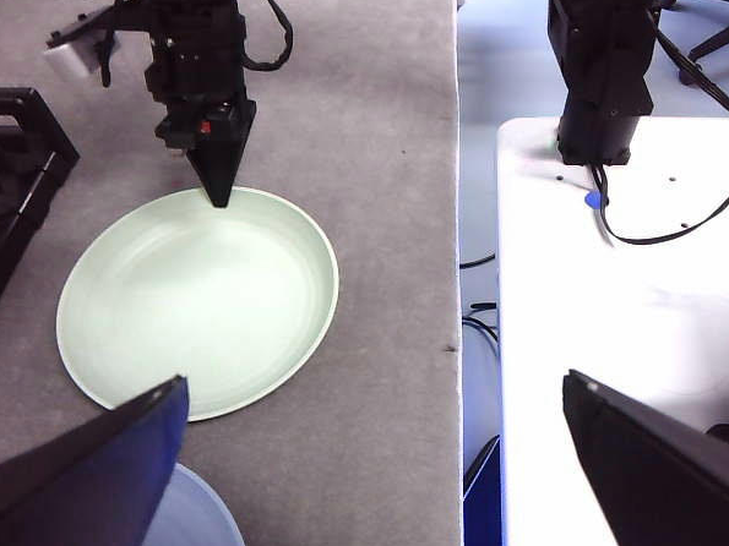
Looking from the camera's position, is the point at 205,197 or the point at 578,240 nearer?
the point at 578,240

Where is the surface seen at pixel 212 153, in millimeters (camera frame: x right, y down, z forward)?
(-120, -95, 446)

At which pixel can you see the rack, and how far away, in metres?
(6,168), 0.468 metres

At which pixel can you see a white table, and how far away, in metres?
[613,353], 0.382 metres

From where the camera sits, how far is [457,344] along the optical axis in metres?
0.393

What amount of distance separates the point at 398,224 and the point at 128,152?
0.272m

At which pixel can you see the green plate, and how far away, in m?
(197, 302), 0.428 m

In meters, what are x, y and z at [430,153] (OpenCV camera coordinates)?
(0.060, -0.108, 0.503)

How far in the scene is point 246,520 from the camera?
33.7 cm

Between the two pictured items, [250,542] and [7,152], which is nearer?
[250,542]

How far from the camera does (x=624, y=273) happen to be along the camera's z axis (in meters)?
0.417

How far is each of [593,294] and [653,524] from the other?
338 millimetres

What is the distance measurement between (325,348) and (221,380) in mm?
75

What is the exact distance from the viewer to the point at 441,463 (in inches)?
13.67

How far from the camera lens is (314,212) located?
47.3cm

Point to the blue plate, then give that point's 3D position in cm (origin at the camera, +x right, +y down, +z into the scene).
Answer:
[197,536], at (-9.6, 15.3, 32.4)

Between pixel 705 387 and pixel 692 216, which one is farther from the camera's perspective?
pixel 692 216

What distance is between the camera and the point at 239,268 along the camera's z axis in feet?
1.455

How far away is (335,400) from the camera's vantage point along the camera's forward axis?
376mm

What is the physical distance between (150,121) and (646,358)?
0.487 metres

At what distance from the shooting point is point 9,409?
393 mm
